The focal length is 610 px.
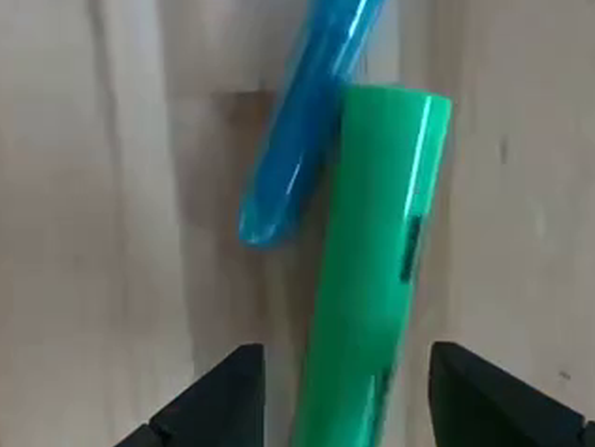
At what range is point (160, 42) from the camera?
115 mm

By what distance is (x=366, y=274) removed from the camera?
10.6cm

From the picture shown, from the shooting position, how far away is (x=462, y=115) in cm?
11.8

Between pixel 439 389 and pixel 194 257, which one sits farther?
pixel 194 257

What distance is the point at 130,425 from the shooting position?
12.9cm

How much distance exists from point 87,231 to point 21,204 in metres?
0.014

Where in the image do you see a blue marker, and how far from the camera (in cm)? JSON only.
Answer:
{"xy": [330, 76], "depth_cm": 11.1}

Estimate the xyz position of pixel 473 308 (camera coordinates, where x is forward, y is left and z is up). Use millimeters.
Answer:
(125, -36, -18)

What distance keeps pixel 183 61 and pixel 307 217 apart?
38 millimetres

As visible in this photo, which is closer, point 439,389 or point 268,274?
point 439,389

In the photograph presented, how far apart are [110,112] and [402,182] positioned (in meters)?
0.057

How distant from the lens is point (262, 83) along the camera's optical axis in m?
0.117

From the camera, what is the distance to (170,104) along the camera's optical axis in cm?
11.7

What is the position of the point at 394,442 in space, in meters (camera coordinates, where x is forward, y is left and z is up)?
(0.130, -0.021, -0.048)

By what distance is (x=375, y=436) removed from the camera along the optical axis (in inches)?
4.45

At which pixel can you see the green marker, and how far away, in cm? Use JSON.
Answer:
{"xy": [369, 300], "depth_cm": 10.6}

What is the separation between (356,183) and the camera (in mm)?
106

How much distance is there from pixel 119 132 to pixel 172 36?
0.021 m
